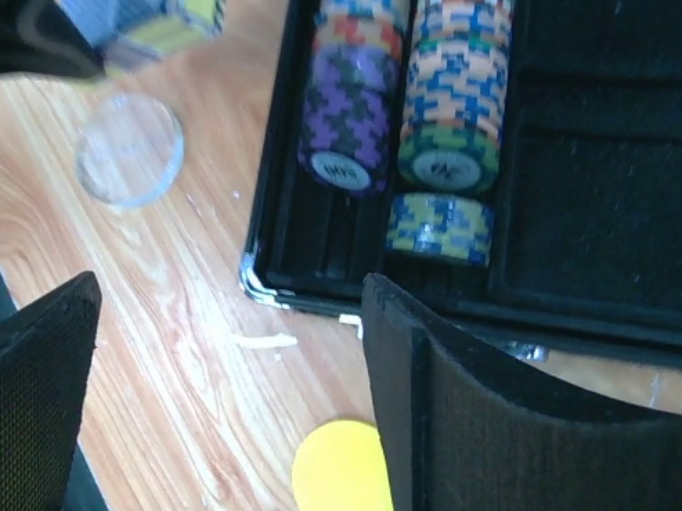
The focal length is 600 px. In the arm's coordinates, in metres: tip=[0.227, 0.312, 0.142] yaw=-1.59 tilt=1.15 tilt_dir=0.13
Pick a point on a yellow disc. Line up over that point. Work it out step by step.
Yellow disc: pixel (341, 470)
Spot straight below the gripper: (317, 316)
Offset right in the picture ≈ 0.002 m
Offset up in the picture ≈ -0.062 m
Picture right, in the arm's axes = (cos(yaw), sin(yaw)) = (cos(-1.59), sin(-1.59)) = (-0.019, -1.000)
Picture up, in the arm's axes = (-sin(yaw), cos(yaw)) = (1.000, -0.019)
Move = offset right × picture right + offset up × picture up = 0.002 × (-0.019, -1.000) + (-0.062) × (1.000, -0.019) = (-0.062, -0.001) m
Goal = tip + move = (0.227, 0.312) + (-0.062, -0.001) = (0.165, 0.311) m
Distance to move = √((-0.062)² + (-0.001)²) = 0.062 m
Lined up before the move (within 0.02 m)? 0.062 ≥ 0.02, so no
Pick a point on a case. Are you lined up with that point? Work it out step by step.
Case: pixel (666, 198)
Spot straight below the gripper: (317, 316)
Offset right in the picture ≈ 0.135 m
Offset up in the picture ≈ 0.045 m
Picture right, in the arm's axes = (cos(yaw), sin(yaw)) = (cos(-1.59), sin(-1.59)) = (-0.019, -1.000)
Picture up, in the arm's axes = (-sin(yaw), cos(yaw)) = (1.000, -0.019)
Move = offset right × picture right + offset up × picture up = 0.135 × (-0.019, -1.000) + 0.045 × (1.000, -0.019) = (0.042, -0.136) m
Goal = tip + move = (0.227, 0.312) + (0.042, -0.136) = (0.269, 0.176) m
Distance to move = √(0.042² + (-0.136)²) = 0.142 m
Lined up (within 0.02 m)? 0.142 ≥ 0.02, so no
